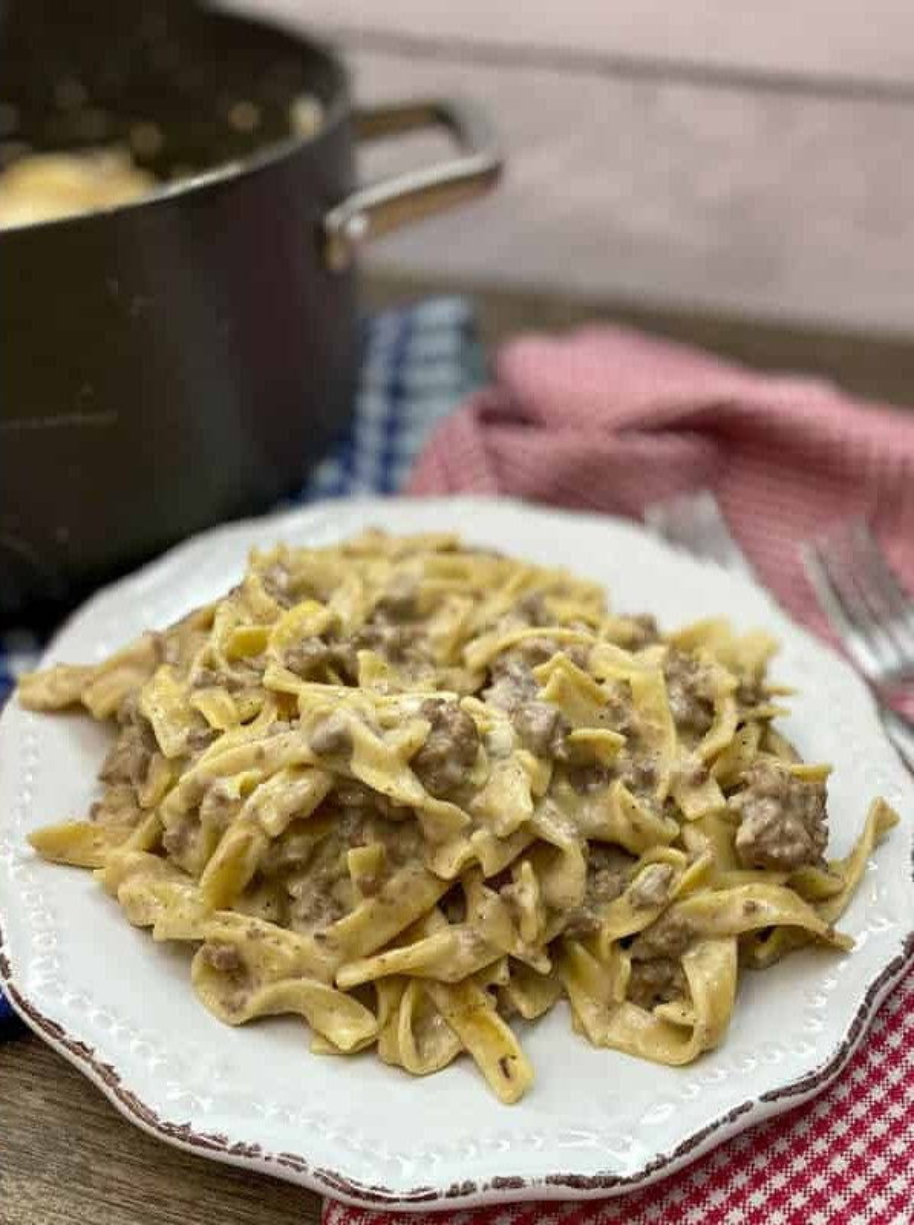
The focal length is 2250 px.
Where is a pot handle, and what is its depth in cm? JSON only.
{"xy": [414, 182], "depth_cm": 69.4}
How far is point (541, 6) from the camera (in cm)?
89.5
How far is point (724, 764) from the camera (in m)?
0.568
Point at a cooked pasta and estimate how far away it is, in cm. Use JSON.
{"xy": [453, 807], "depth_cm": 53.1}
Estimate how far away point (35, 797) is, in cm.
57.1
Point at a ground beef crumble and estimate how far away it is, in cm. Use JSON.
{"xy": [780, 819], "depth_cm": 54.5}
